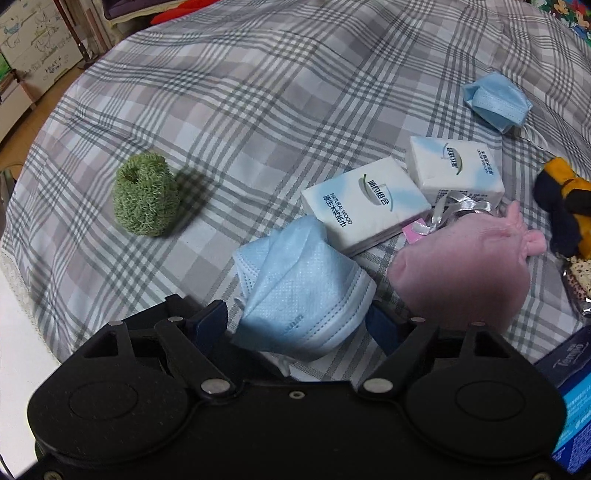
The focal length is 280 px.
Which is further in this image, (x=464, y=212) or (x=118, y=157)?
(x=118, y=157)

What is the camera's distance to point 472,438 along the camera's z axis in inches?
1.44

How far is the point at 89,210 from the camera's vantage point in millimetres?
212

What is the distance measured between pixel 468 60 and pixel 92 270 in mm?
523

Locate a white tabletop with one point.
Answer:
(15, 332)

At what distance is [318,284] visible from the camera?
11.8 cm

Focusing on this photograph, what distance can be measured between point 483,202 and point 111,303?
28.7 cm

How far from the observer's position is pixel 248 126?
8.99 inches

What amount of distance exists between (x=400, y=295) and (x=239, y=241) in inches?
4.54

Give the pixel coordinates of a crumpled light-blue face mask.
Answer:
(299, 295)

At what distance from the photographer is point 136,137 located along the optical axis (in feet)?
0.79

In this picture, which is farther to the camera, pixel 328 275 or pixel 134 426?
pixel 328 275

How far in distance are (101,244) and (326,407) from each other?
0.756 feet

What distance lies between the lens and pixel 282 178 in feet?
0.71

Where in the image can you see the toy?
[565, 210]

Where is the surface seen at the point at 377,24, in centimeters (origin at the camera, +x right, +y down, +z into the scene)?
(10.8, -29.4, 27.9)

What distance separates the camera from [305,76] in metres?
0.24

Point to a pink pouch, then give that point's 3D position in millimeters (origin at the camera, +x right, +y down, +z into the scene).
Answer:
(462, 273), at (85, 17, 125)

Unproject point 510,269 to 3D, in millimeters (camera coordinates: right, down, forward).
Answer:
(112, 15, 114)

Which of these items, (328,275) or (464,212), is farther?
(464,212)

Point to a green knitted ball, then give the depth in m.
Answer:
(146, 199), 0.167 m

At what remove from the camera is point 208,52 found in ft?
0.86

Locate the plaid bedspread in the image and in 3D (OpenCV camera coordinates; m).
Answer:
(259, 92), at (-0.037, -0.141, 0.235)
